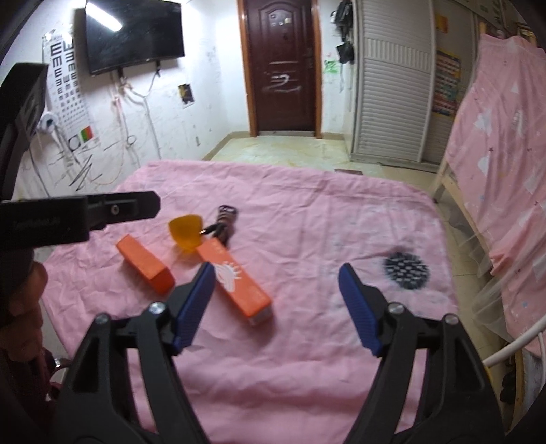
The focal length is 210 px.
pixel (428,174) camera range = 1.750 metres
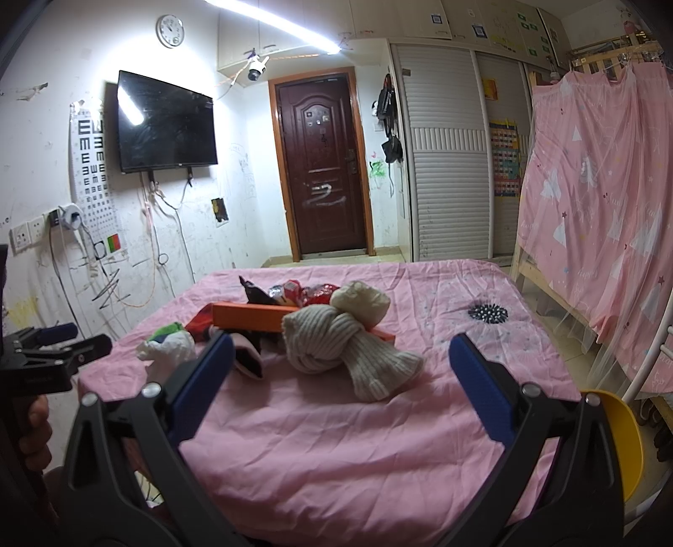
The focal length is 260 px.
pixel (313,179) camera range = 2.652 metres
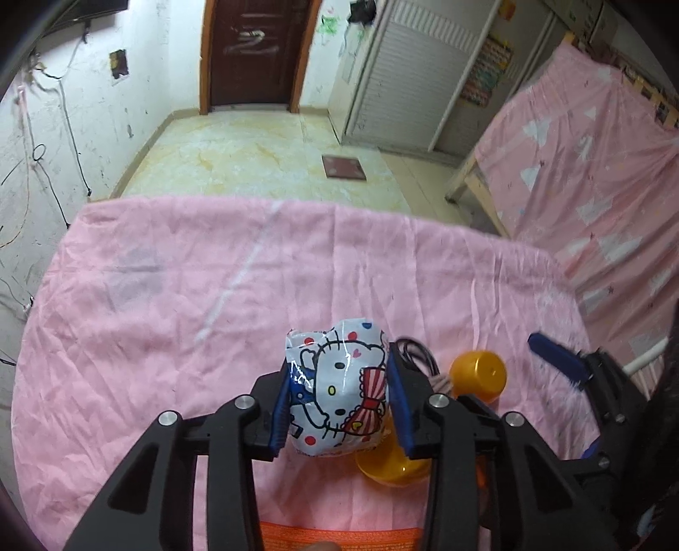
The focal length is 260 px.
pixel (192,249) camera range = 0.158 metres
